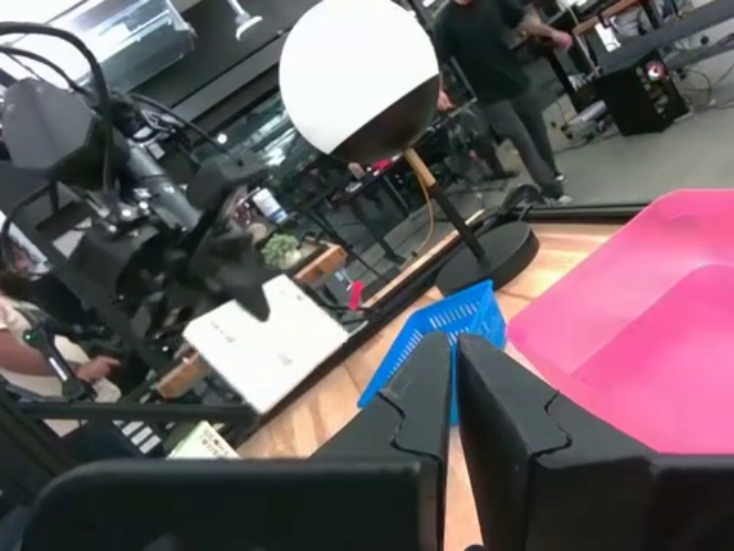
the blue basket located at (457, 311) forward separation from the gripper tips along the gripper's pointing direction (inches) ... 16
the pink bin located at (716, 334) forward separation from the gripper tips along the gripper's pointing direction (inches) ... 8
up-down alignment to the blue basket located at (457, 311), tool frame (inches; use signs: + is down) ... 7
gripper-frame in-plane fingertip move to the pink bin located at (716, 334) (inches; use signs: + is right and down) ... [8, 4]
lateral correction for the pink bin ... right
